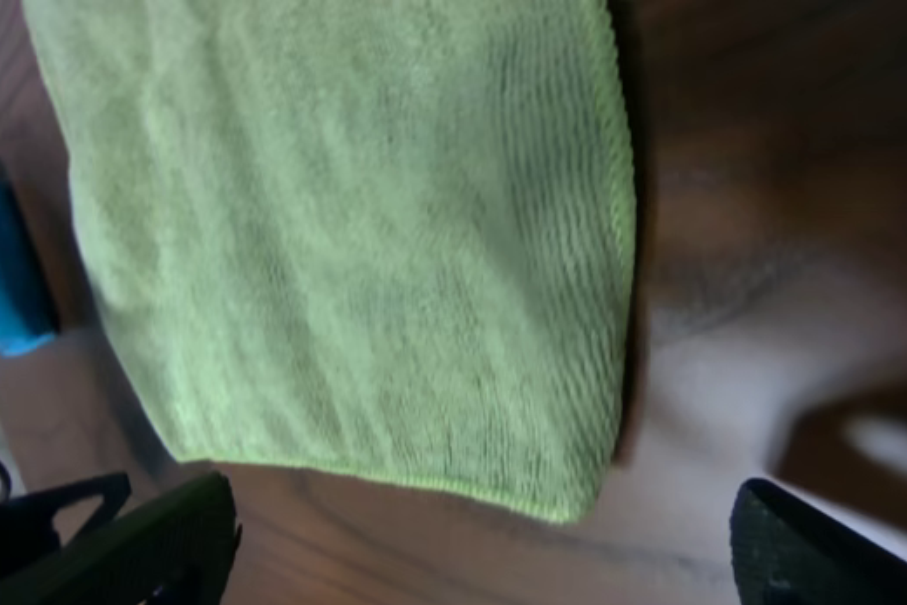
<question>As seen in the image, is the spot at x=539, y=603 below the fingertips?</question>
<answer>yes</answer>
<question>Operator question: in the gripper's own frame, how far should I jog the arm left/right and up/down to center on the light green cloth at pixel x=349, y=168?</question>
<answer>left: 3.5 centimetres and up: 4.3 centimetres</answer>
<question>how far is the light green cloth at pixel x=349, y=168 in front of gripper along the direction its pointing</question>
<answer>about 8.2 centimetres</answer>
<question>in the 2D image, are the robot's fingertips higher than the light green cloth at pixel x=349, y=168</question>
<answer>no</answer>
